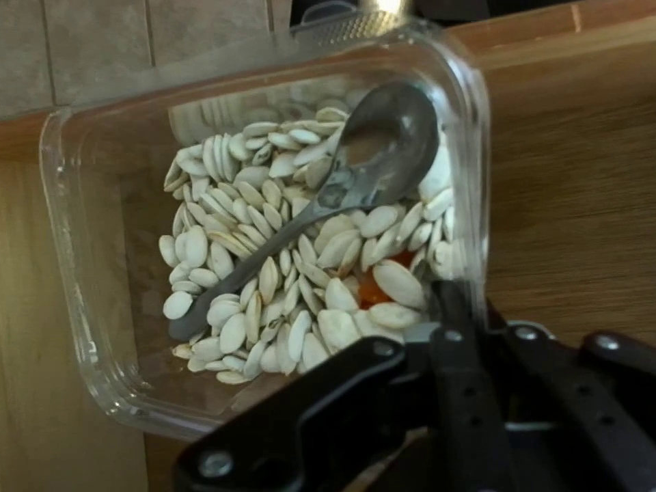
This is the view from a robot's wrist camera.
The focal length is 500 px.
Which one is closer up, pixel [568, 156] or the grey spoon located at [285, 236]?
the grey spoon located at [285, 236]
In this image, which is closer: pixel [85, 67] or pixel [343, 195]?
pixel [343, 195]
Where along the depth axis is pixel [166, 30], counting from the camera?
120.8 centimeters
